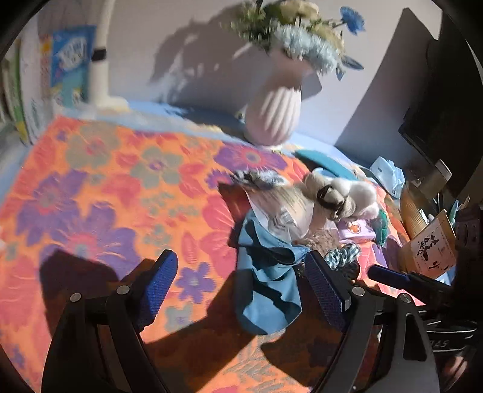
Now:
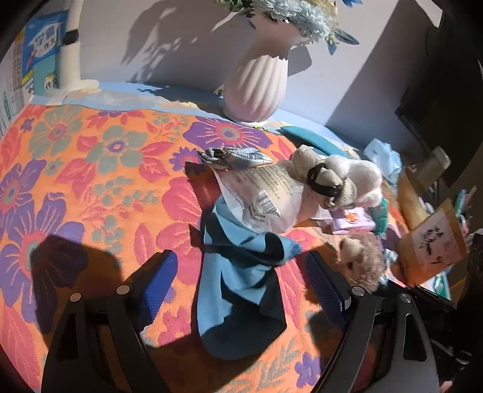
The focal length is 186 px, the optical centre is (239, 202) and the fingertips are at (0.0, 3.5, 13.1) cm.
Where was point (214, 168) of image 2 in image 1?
[246, 189]
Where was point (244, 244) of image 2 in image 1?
[270, 248]
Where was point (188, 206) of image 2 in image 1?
[223, 218]
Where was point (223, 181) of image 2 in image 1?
[252, 200]
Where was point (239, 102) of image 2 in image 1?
[261, 128]
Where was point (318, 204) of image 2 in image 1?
[325, 217]
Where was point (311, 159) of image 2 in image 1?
[320, 182]
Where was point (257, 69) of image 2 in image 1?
[275, 99]
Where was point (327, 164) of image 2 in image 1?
[332, 185]
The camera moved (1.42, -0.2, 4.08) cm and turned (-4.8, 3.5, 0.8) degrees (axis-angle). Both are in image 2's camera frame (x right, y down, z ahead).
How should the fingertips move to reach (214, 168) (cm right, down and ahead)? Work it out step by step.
Same point in image 1: (246, 189)
Lens distortion: small
Corrected for the turn = (246, 189) rotated by (4.8, -3.5, -0.8) degrees = (234, 173)
Shift in x = 234 - 214 = 20 px
Pixels from centre = 234 - 239 = -5 px
Depth = (focal length * move right - pixels from centre * move ahead) / shift = (186 * 1.42 - (-5) * 4.08) / 20 = (264.12 - (-20.4)) / 20 = 284.52 / 20 = 14.2 cm
Right of the camera = (x - centre x) * depth / focal length = (214 - 239) * 14.2 / 186 = -1.9 cm
Down from the camera = (y - centre y) * depth / focal length = (168 - 202) * 14.2 / 186 = -2.6 cm
From the fingertips = (right, down, depth) - fingertips = (-1.9, -2.6, 14.2) - (0.0, 3.5, 13.1) = (-1.9, -6.1, 1.1) cm
Between the fingers? no
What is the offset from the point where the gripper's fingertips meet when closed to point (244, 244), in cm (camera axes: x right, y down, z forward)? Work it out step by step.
Same point in image 1: (270, 248)
Lens distortion: small
Corrected for the turn = (270, 248) rotated by (4.8, -3.5, -0.8) degrees = (259, 231)
Shift in x = 259 - 244 = 15 px
Pixels from centre = 259 - 239 = 20 px
Depth = (focal length * move right - pixels from centre * move ahead) / shift = (186 * 1.42 - 20 * 4.08) / 15 = (264.12 - 81.6) / 15 = 182.52 / 15 = 12.2 cm
Right of the camera = (x - centre x) * depth / focal length = (244 - 239) * 12.2 / 186 = 0.3 cm
Down from the camera = (y - centre y) * depth / focal length = (244 - 202) * 12.2 / 186 = 2.8 cm
From the fingertips = (right, down, depth) - fingertips = (0.3, 2.8, 12.2) - (0.0, 3.5, 13.1) = (0.3, -0.7, -0.9) cm
Between the fingers? yes
